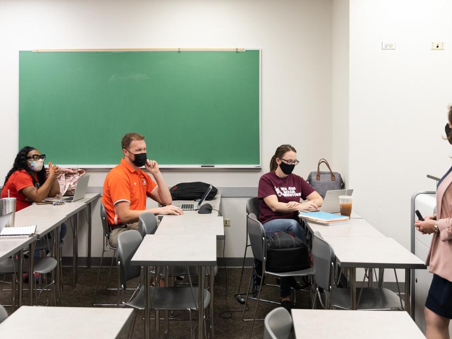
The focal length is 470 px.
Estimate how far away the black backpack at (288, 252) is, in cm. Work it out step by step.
Edge pixels: (266, 252), (309, 252)
Real size ~ 30.1 cm
Size in the image = 309 - 266 = 43 px
Depth = focal length * real size / size in the image = 470 * 30.1 / 43 = 329.0 cm
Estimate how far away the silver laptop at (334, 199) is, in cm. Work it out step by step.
Edge pixels: (319, 210), (353, 189)
Real size ~ 30.7 cm
Size in the image = sqrt((353 - 319)**2 + (210 - 189)**2) = 40 px
Depth = focal length * real size / size in the image = 470 * 30.7 / 40 = 360.7 cm
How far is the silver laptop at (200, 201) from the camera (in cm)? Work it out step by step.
Edge pixels: (180, 208), (213, 186)
Real size ~ 34.9 cm
Size in the image = sqrt((213 - 180)**2 + (208 - 186)**2) = 40 px
Depth = focal length * real size / size in the image = 470 * 34.9 / 40 = 410.1 cm
